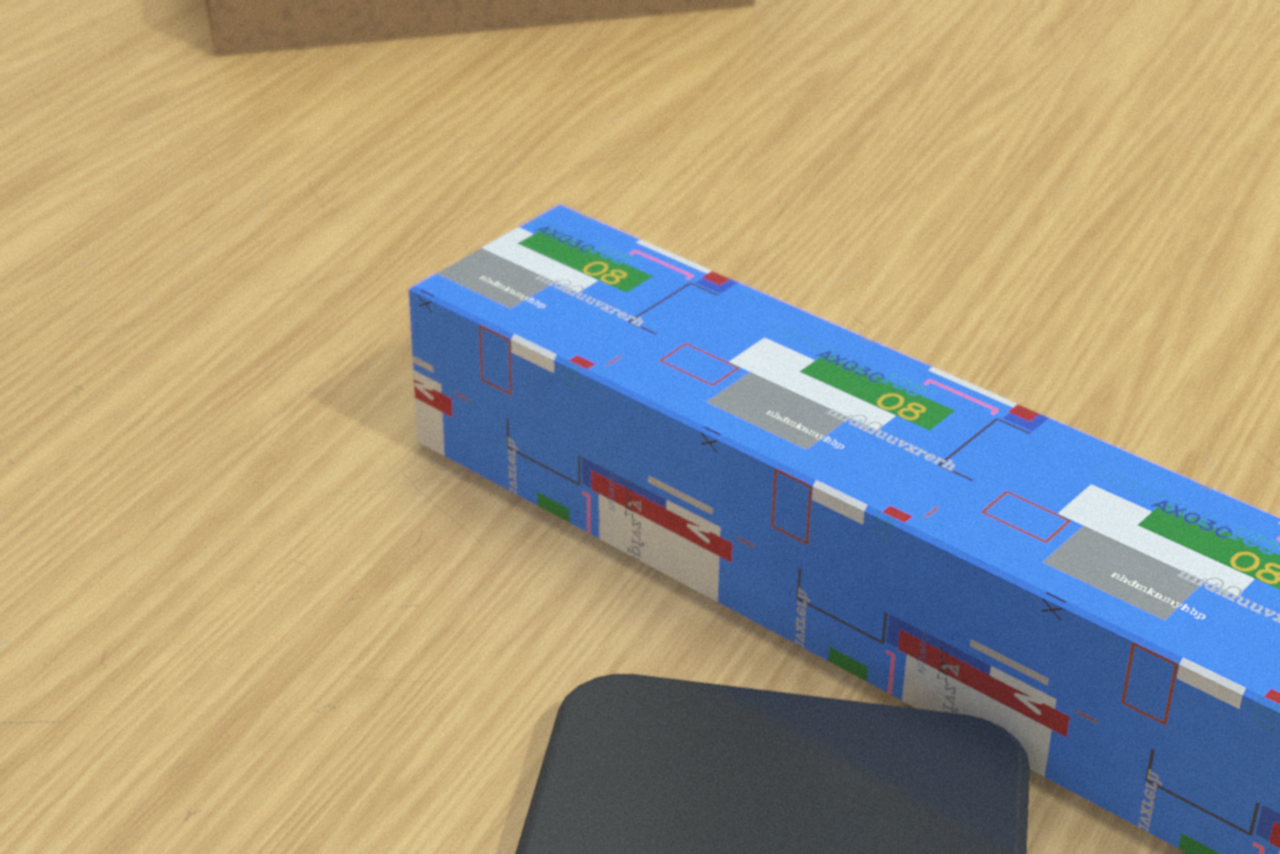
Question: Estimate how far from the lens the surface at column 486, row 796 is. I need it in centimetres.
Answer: 35.4

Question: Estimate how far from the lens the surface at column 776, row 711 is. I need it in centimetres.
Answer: 35.9

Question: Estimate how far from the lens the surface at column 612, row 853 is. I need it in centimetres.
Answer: 33.3

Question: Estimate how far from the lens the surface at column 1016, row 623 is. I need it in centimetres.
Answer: 34.7

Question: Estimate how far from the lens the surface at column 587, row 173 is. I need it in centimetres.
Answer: 52.3

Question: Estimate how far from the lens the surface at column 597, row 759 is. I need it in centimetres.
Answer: 35.0

